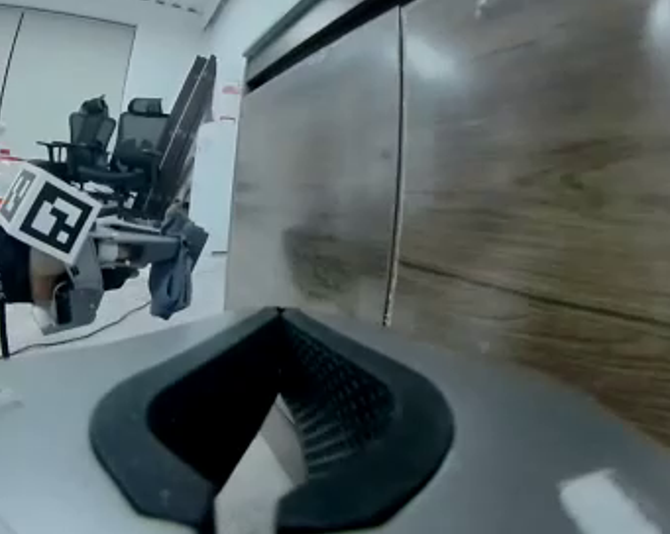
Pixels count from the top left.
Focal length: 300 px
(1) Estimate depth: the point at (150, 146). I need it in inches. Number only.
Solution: 77
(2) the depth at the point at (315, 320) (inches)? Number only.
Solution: 4
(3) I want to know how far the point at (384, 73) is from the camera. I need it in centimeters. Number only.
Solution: 21
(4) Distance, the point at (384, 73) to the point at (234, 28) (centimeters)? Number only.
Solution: 285
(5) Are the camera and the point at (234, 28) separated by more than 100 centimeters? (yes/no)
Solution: yes
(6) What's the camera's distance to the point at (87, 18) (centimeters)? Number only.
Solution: 187
